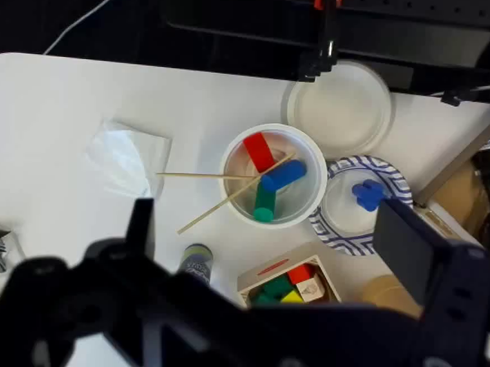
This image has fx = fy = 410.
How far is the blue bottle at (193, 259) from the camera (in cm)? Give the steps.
Actual span ≈ 4.9 cm
Edges: (182, 256), (212, 265)
Span in pixels = √((212 − 182)² + (265 − 256)²) = 31 px
Depth = focal length × actual span ÷ span in pixels = 410 × 4.9 ÷ 31 = 64.8 cm
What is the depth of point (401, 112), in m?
0.61
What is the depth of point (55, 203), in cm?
69.1
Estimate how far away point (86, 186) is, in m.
0.68
